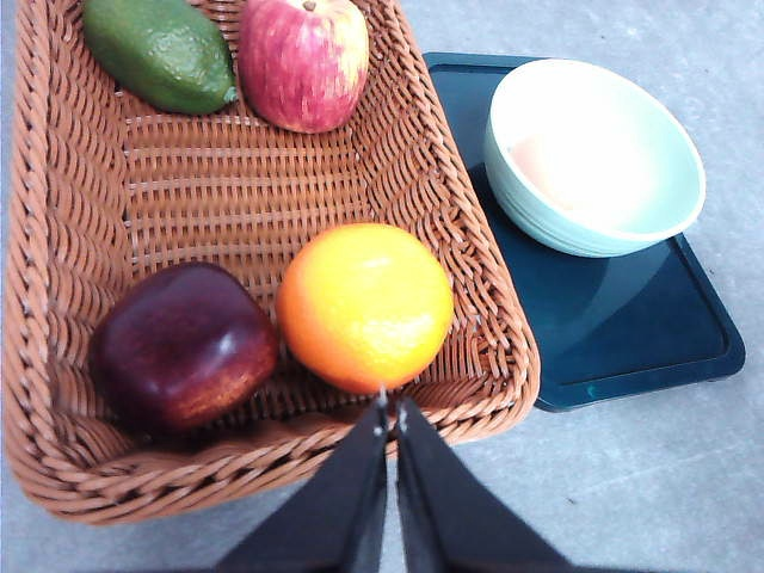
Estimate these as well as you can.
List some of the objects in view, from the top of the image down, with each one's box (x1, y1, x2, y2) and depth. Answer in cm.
brown wicker basket: [2, 0, 540, 524]; 26.7 cm
red apple: [238, 0, 369, 133]; 27.5 cm
green avocado: [84, 0, 236, 115]; 27.3 cm
dark blue tray: [425, 53, 745, 411]; 34.4 cm
light green bowl: [483, 60, 706, 257]; 38.3 cm
orange fruit: [277, 223, 454, 394]; 21.6 cm
dark red apple: [90, 263, 278, 435]; 19.1 cm

